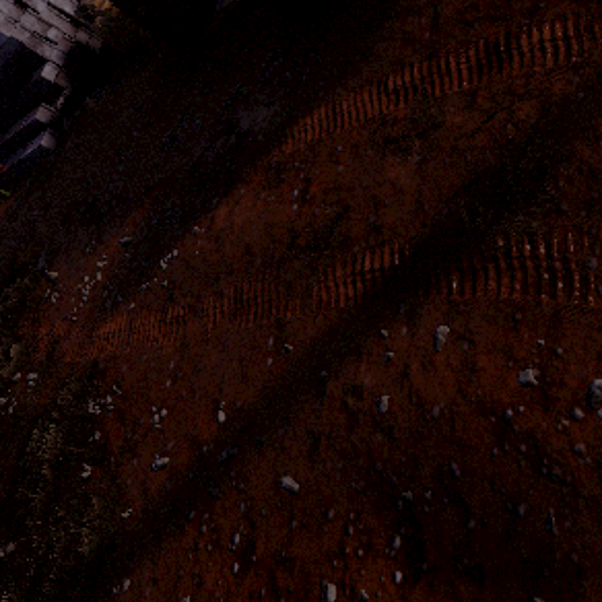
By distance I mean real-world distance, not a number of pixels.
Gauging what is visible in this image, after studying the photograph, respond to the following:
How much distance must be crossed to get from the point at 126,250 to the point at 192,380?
424 cm

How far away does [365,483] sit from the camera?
6621mm

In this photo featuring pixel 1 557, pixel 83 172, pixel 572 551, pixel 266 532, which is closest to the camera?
pixel 572 551

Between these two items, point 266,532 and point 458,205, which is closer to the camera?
point 458,205

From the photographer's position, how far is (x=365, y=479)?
663 cm

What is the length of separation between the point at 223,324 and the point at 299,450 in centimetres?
252

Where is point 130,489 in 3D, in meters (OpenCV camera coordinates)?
(-2.04, 2.24, 9.39)

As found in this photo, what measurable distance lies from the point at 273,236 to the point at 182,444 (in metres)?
2.78

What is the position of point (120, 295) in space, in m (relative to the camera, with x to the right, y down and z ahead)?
(-2.97, -0.21, 12.02)

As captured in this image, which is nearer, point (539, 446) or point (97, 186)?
point (539, 446)

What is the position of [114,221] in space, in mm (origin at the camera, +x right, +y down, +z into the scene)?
(-3589, -1685, 13656)

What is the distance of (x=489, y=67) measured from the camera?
7.15m

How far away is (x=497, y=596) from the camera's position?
5337mm

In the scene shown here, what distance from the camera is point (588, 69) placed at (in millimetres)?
6054

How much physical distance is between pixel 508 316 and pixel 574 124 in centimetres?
196

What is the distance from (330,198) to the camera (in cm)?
844

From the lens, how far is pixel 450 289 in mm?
6447

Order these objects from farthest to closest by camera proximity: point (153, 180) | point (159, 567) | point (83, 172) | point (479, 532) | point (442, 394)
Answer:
1. point (83, 172)
2. point (153, 180)
3. point (159, 567)
4. point (442, 394)
5. point (479, 532)

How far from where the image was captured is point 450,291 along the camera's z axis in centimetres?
644

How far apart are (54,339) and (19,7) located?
462 inches

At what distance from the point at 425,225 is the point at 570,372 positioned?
2413 mm

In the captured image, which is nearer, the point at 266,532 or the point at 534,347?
the point at 534,347

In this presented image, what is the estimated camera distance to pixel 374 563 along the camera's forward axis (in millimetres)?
6252
